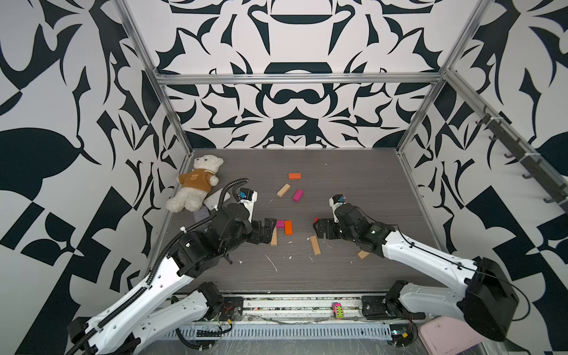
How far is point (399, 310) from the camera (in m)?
0.662
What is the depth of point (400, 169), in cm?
118.4
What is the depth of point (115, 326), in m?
0.398
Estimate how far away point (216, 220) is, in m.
0.487
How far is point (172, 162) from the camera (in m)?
1.120
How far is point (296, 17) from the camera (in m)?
0.788
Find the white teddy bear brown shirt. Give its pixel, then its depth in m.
(195, 183), 0.997 m
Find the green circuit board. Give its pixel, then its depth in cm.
(403, 335), 71.5 cm
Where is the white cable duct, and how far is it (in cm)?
(355, 330), 72.2 cm
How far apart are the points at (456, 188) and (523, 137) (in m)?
0.293
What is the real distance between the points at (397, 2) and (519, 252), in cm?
86.0
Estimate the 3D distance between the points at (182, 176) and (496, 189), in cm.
119.7
